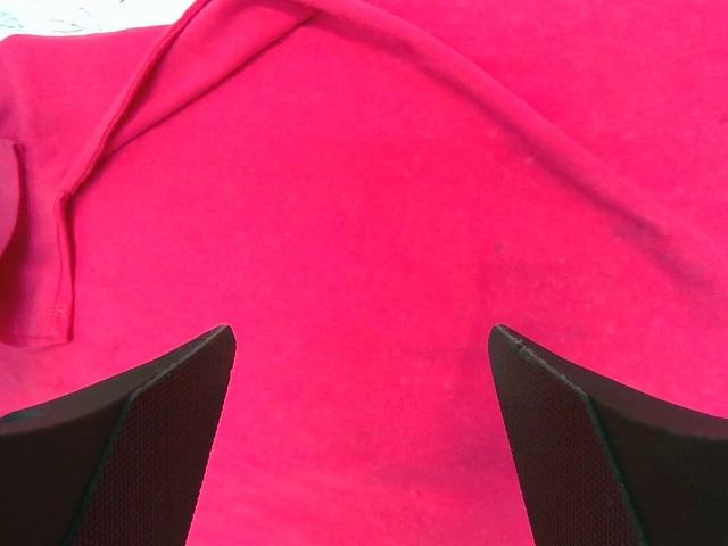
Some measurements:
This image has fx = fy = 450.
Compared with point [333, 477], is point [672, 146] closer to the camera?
Yes
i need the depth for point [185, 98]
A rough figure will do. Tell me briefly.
About 26 centimeters.
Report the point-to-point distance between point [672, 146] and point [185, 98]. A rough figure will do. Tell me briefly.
25 centimeters
